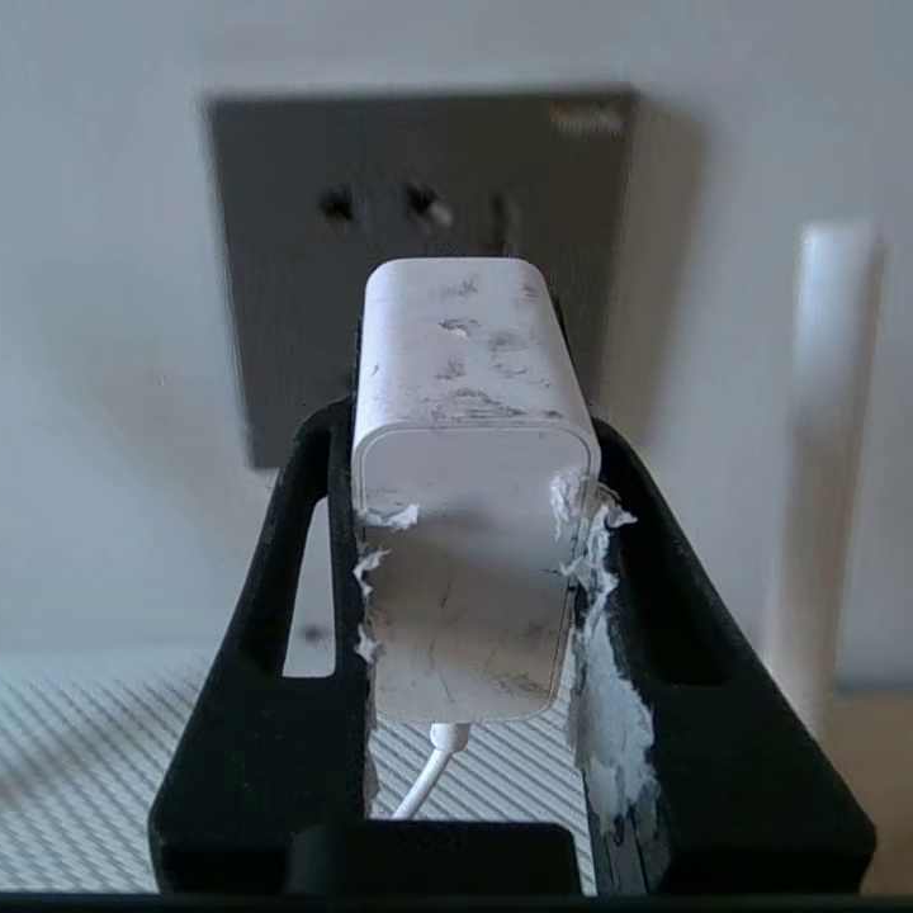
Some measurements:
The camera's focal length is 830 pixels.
- Tell me the width of the adapter in the real world. (Unit: centimetres)
- 2.8 centimeters
- Out of the wall socket and the adapter, which is closer in?
- the adapter
- camera to the router distance pls
(Unit: centimetres)
- 23.7 centimeters
